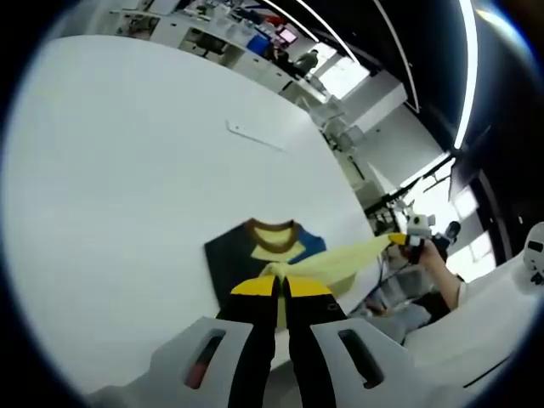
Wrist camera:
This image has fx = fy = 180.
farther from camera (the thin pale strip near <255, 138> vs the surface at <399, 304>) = surface at <399, 304>
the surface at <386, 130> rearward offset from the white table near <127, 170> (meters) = 3.92
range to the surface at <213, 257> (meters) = 0.26
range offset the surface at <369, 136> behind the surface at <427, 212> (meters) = 1.39
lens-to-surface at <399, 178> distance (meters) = 3.91
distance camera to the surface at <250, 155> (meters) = 0.48
